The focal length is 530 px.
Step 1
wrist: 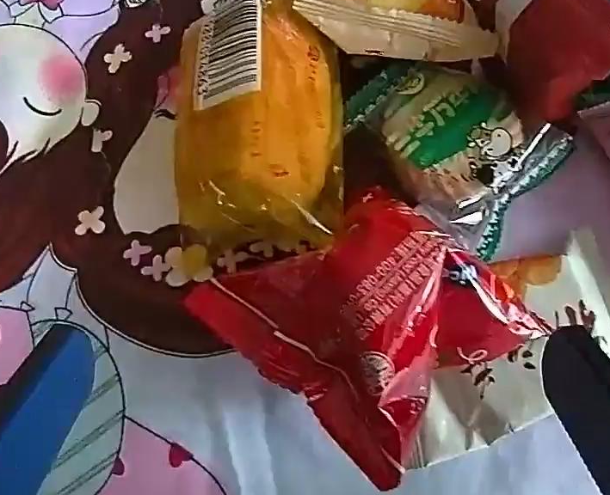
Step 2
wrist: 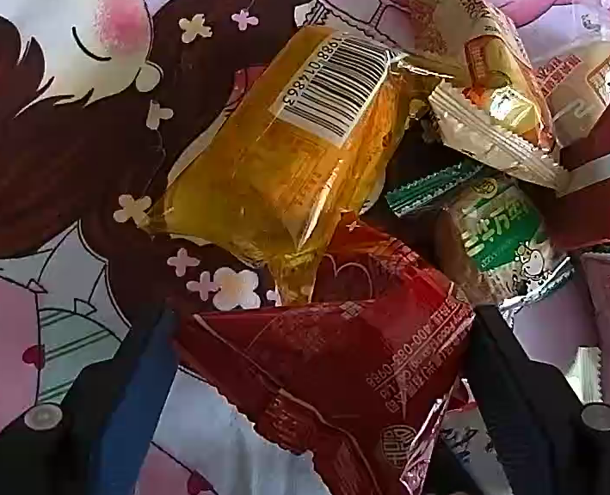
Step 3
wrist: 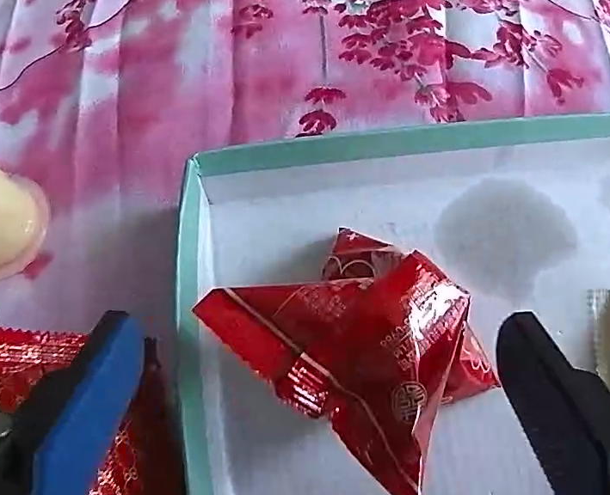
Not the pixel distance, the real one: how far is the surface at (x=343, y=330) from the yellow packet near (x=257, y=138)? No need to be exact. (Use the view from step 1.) about 6 cm
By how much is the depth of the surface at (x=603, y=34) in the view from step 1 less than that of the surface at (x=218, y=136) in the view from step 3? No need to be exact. 8 cm
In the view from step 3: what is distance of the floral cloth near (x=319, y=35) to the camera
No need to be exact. about 23 cm
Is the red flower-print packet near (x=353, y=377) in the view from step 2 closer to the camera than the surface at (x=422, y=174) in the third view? yes
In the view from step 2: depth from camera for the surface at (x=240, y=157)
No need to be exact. about 15 cm
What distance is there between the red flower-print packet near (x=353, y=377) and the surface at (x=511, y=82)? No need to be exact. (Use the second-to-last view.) about 13 cm
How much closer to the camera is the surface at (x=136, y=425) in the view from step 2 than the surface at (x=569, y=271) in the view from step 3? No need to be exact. 9 cm
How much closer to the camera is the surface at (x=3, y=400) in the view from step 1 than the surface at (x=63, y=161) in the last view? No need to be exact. 13 cm
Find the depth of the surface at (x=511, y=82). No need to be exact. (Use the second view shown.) about 17 cm
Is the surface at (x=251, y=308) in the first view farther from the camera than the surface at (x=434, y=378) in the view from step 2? yes
